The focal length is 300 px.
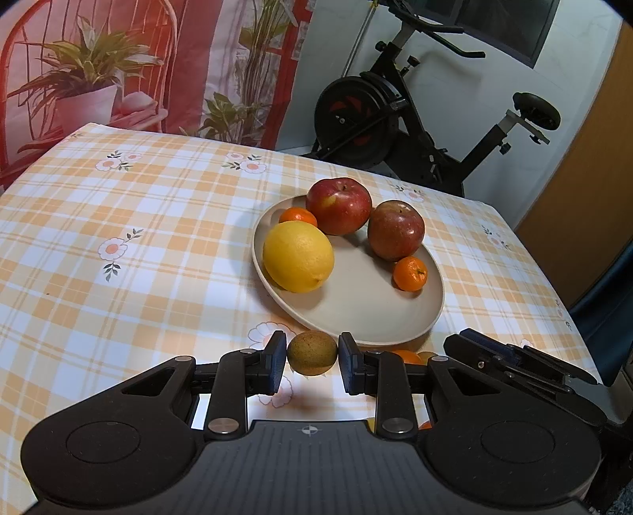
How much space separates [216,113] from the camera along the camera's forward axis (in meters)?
0.723

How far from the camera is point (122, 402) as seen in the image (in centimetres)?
6.0

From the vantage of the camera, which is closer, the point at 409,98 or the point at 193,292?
the point at 193,292

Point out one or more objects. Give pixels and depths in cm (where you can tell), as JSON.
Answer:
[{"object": "small brown-green fruit", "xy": [311, 359], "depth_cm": 13.9}, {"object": "table", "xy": [119, 277], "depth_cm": 21.9}, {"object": "lemon", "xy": [299, 256], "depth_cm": 22.5}, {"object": "loose mandarin", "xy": [404, 355]}, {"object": "beige plate", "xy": [356, 317], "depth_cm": 25.6}]

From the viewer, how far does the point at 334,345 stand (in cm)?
14.5

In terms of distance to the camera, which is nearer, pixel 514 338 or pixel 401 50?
pixel 514 338

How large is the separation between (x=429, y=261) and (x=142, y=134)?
47.8 centimetres

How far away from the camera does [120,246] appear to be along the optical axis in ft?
0.790

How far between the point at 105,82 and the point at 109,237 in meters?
0.419

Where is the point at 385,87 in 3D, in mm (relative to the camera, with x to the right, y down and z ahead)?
(327, -780, 1078)

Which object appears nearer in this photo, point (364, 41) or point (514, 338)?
point (514, 338)

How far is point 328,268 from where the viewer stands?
23.7 centimetres

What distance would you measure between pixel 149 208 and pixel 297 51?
834mm

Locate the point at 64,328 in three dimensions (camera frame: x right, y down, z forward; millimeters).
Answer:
(-194, 47, 170)

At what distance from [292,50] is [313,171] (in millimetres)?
650

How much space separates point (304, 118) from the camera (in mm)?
1490

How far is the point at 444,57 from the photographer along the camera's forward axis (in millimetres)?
1046

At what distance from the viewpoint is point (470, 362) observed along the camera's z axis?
0.184 meters
